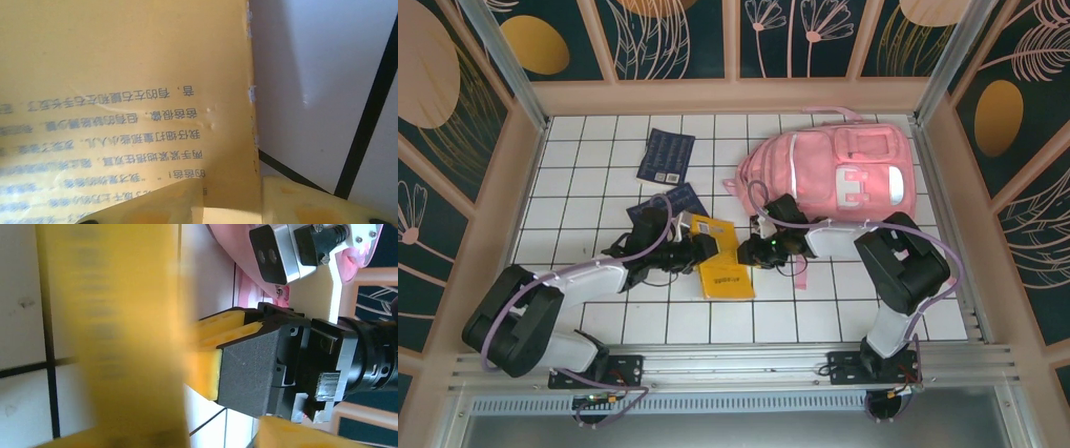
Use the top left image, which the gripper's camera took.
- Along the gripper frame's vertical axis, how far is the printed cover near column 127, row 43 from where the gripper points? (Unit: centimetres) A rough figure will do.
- up by 5cm
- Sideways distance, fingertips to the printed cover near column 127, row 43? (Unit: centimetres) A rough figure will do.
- left by 3cm
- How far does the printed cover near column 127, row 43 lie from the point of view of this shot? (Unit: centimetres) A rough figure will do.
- 8cm
